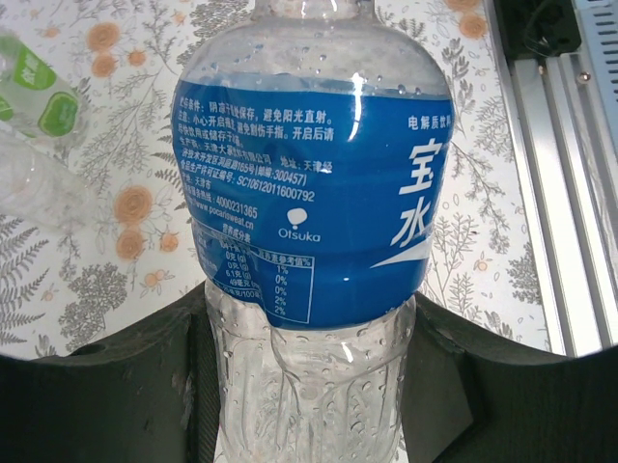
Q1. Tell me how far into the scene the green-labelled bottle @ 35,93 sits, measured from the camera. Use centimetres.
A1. Roughly 33.3 centimetres from the viewpoint.

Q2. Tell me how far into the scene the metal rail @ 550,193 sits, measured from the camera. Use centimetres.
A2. Roughly 34.1 centimetres from the viewpoint.

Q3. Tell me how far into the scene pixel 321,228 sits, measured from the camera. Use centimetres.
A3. Roughly 6.5 centimetres from the viewpoint.

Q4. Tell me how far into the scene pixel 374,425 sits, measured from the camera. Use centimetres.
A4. Roughly 9.8 centimetres from the viewpoint.

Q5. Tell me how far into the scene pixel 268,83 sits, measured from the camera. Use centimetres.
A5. Roughly 6.1 centimetres from the viewpoint.

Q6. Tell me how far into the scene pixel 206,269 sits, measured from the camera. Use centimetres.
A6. Roughly 8.8 centimetres from the viewpoint.

